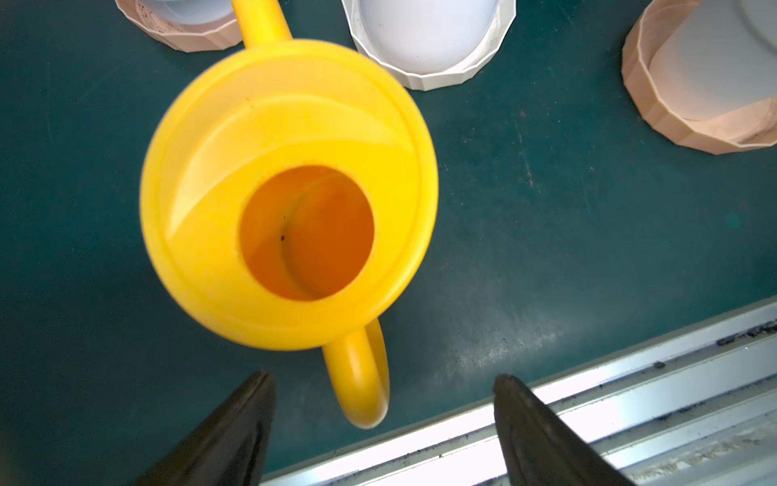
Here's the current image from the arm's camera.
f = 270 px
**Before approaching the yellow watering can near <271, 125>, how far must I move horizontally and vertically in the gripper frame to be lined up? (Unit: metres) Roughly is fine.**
0.04 to the left, then 0.08 up

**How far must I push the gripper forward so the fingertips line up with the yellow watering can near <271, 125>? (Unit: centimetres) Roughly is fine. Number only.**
3

